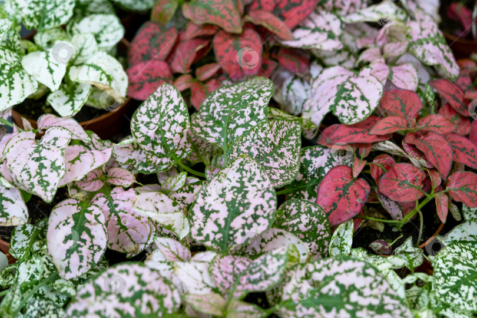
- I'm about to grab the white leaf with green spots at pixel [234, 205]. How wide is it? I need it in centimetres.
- around 5.3cm
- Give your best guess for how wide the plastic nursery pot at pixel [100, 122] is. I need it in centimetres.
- around 9.2cm
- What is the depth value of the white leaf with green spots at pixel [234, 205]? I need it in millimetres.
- around 284mm
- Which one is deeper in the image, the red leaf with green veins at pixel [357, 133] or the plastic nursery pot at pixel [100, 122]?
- the plastic nursery pot
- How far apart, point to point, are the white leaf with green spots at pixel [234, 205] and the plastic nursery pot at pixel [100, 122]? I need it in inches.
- around 6.6in
